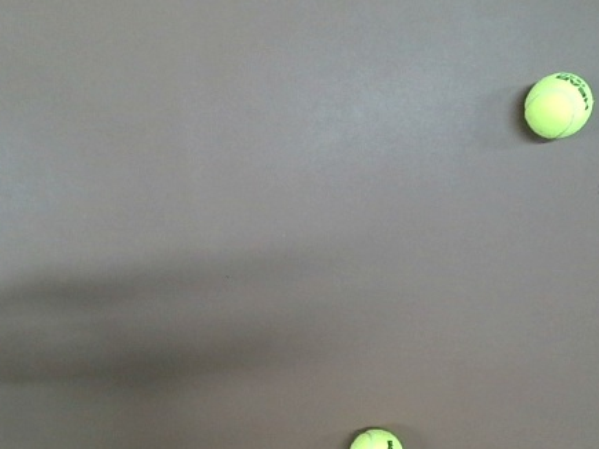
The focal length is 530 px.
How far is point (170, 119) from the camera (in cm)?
60.7
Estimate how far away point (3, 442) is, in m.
0.70
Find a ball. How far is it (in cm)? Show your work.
Pixel: (559, 103)
Edges: (525, 106), (592, 106)
Apparent size = 592 - 525 = 67 px
Real size ≈ 6.5 cm
Depth = focal length × real size / apparent size = 530 × 6.5 / 67 = 51.4 cm
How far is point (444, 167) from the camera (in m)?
0.61
